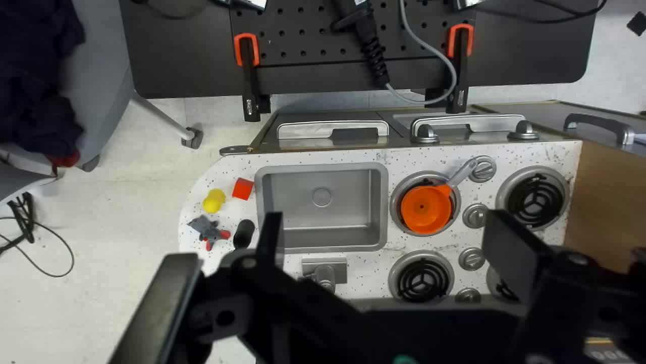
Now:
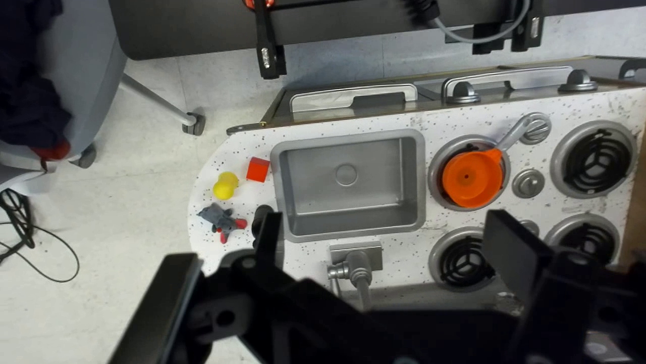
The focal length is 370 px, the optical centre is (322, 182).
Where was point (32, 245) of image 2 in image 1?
[32, 240]
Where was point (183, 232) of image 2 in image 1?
[174, 238]
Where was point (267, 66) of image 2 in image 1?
[250, 113]
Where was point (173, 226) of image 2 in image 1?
[166, 231]
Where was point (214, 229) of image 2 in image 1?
[201, 238]
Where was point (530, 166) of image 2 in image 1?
[478, 200]
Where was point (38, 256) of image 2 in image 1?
[35, 251]
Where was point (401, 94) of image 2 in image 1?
[375, 129]
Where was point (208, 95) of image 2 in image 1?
[207, 113]
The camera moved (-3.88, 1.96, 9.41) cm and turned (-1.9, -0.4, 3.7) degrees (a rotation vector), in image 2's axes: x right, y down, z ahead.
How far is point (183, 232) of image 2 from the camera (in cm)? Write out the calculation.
In image 1: (174, 238)
Lens distortion: small
Without the rotation = (174, 238) rotated by (1.9, 0.4, -3.7) degrees = (181, 235)
Shift in y = 235 - 232 = 3 px, too small to triangulate
Depth by eye ≈ 129.9 cm
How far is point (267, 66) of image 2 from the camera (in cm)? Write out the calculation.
In image 1: (250, 113)
Lens distortion: small
Without the rotation = (250, 113) rotated by (1.9, 0.4, -3.7) degrees = (247, 105)
Shift in y = 105 - 66 = 39 px
Pixels from centre = 105 - 182 = -77 px
Depth = (focal length · move down - pixels from centre · move ahead) / shift = (370 · 1.96 - (-77) · 9.41) / 39 = (725.2 - (-724.57)) / 39 = 1449.77 / 39 = 37.2 cm
